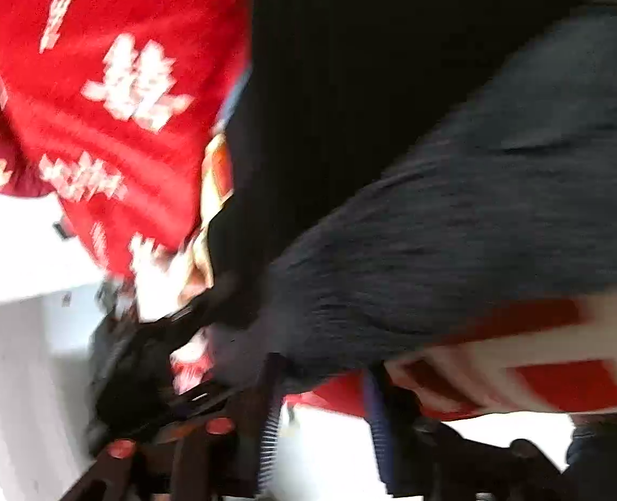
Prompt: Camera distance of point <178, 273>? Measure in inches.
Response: Looks like 37.7 in.

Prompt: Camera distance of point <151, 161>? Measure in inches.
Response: Looks like 24.7 in.

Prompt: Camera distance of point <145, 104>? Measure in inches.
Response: Looks like 18.9 in.

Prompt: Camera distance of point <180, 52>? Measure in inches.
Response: Looks like 15.4 in.

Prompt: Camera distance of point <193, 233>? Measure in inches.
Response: Looks like 35.6 in.

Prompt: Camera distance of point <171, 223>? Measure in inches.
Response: Looks like 34.3 in.

